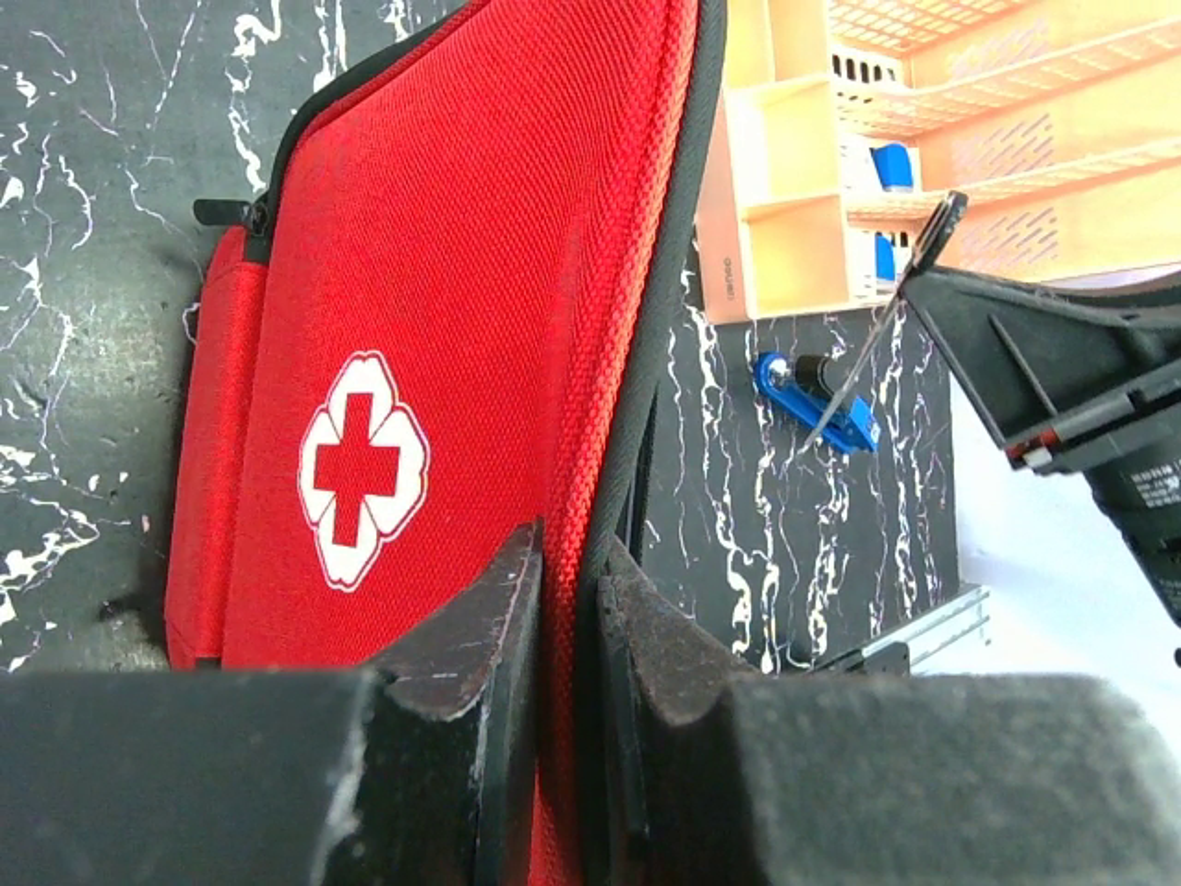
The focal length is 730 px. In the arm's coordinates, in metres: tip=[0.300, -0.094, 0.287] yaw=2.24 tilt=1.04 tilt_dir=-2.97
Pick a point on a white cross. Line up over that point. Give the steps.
White cross: pixel (358, 473)
Spot straight below the gripper: (237, 480)
Gap right in the image ≈ -0.016 m (as if seen from straight overhead; perspective puts the point's pixel right of the landing spot)
Gap up in the image ≈ 0.012 m
Image right, in the arm's axes = (cos(yaw), sin(yaw)) = (cos(2.24), sin(2.24)) = (-0.620, 0.784)
Image up, in the arm's axes = (-sin(yaw), cos(yaw)) = (-0.784, -0.620)
Move = gap right × image right + gap up × image up = -0.016 × (-0.620, 0.784) + 0.012 × (-0.784, -0.620) = (0.001, -0.020) m
Goal = tip + move = (0.300, -0.094) + (0.001, -0.020) = (0.301, -0.114) m
Length of the move = √(0.001² + (-0.020)²) = 0.02002 m
Lined up to begin with (within 0.02 m)? 0.02002 ≥ 0.02, so no
